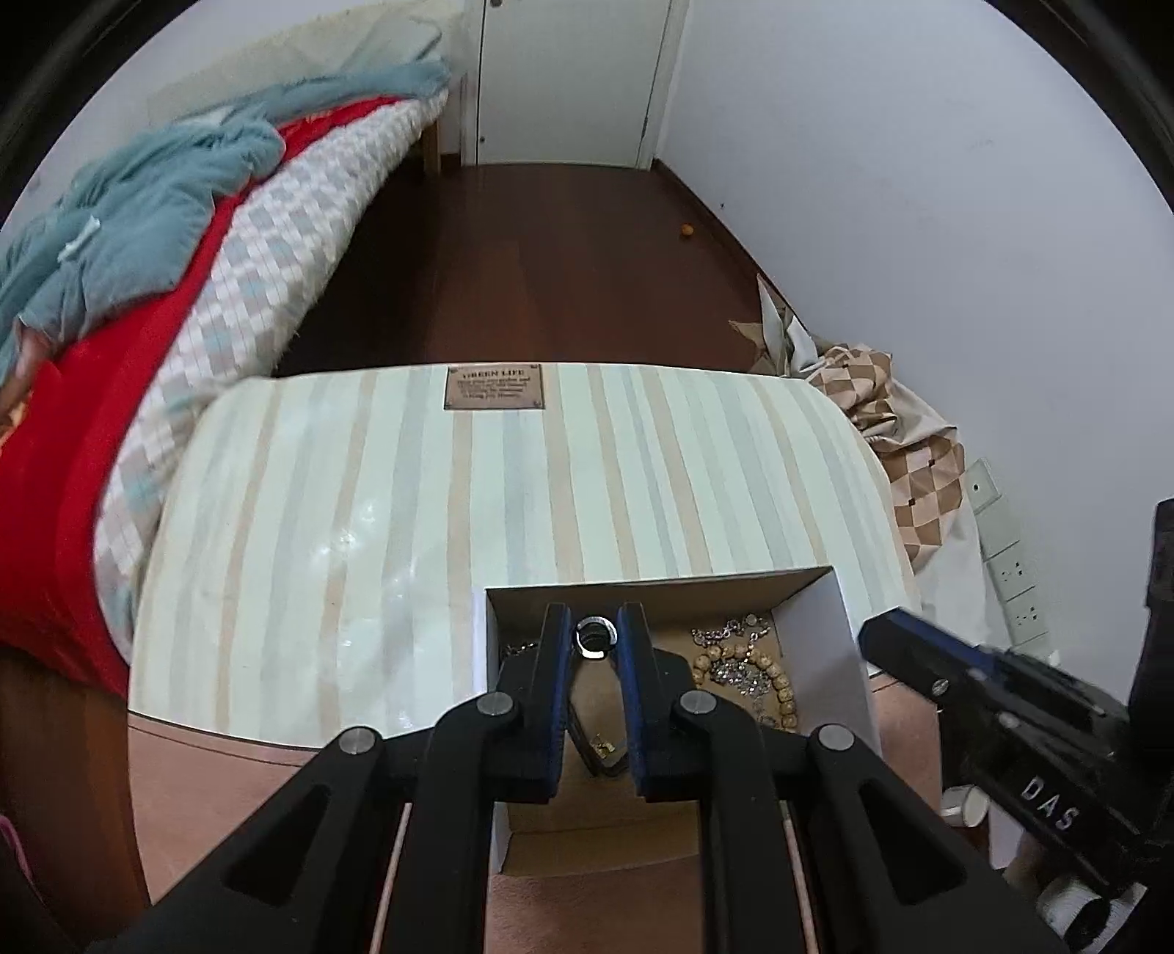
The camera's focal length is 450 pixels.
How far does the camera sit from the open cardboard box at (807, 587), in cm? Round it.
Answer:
23 centimetres
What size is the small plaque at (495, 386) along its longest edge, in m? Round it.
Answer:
0.08 metres
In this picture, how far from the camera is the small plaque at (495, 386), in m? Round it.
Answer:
0.33 metres
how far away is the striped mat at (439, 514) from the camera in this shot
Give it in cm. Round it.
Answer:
27 centimetres
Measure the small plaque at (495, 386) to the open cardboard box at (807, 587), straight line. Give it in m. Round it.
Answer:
0.26 metres
